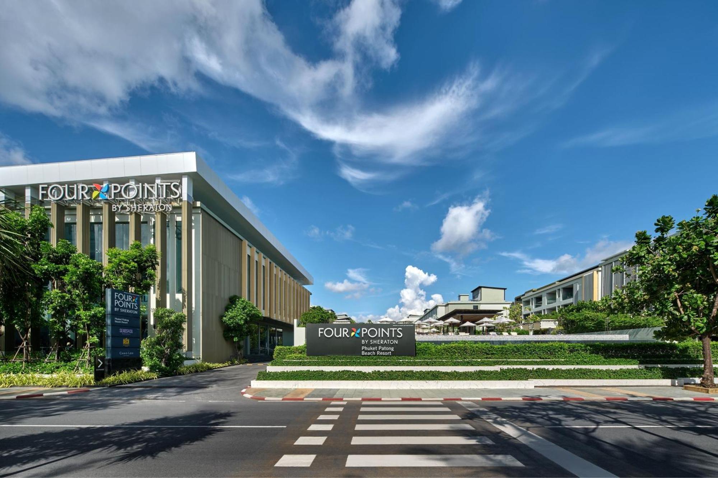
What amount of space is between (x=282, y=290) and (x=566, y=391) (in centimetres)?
4893

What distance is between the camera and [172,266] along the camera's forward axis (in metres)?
33.5

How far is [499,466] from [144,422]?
1013 centimetres

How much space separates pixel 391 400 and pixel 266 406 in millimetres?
4903

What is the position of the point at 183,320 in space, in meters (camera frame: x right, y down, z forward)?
(-11.94, 5.57, 28.86)

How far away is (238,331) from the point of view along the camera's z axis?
1531 inches

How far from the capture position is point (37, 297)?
85.9ft

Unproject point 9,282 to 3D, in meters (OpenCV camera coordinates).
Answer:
(-20.63, 2.54, 25.03)

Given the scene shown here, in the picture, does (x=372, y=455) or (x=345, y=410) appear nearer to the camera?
(x=372, y=455)

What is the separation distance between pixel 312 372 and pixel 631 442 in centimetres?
1457

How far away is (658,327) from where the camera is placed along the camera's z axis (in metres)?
38.5

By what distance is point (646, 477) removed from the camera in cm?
740

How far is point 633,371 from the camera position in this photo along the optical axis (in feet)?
70.8

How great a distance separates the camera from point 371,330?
23.5 m

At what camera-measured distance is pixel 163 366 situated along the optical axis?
1056 inches

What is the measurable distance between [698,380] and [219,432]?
76.8 ft

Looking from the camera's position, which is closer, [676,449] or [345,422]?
[676,449]

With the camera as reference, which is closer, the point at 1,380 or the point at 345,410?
the point at 345,410

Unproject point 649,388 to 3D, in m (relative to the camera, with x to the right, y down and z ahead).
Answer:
(13.95, 7.19, 20.36)

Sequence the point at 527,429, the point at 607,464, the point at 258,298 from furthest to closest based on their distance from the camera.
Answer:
the point at 258,298 → the point at 527,429 → the point at 607,464

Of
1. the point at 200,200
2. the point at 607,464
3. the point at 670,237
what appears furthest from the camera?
the point at 200,200

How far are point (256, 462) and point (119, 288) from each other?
896 inches

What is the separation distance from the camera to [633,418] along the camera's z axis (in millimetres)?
12883
